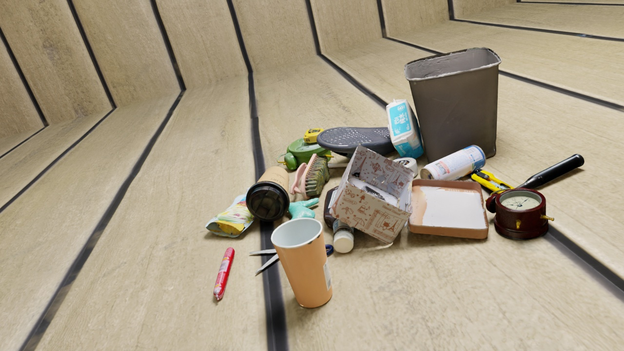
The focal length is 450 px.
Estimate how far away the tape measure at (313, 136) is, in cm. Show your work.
Opposite edges: (304, 141), (323, 129)
Physical size across the line of sight ≈ 6.1 cm
Size in the image = √((323 − 304)² + (141 − 129)²) = 22 px
Distance from the camera = focal length × physical size ÷ size in the image = 450 × 6.1 ÷ 22 = 124.8 cm
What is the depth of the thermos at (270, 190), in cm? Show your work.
Opposite edges: (271, 166), (271, 221)
Physical size across the line of sight ≈ 12.0 cm
Size in the image = 221 − 166 = 55 px
Distance from the camera = focal length × physical size ÷ size in the image = 450 × 12.0 ÷ 55 = 98.2 cm
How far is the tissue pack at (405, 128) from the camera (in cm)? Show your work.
Opposite edges: (397, 99), (410, 157)
Physical size across the line of sight ≈ 14.3 cm
Size in the image = √((410 − 397)² + (157 − 99)²) = 59 px
Distance from the camera = focal length × physical size ÷ size in the image = 450 × 14.3 ÷ 59 = 109.1 cm
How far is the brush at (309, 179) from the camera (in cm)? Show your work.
Opposite edges: (321, 156), (305, 199)
Physical size across the line of sight ≈ 10.8 cm
Size in the image = √((321 − 305)² + (199 − 156)²) = 46 px
Distance from the camera = focal length × physical size ÷ size in the image = 450 × 10.8 ÷ 46 = 105.7 cm
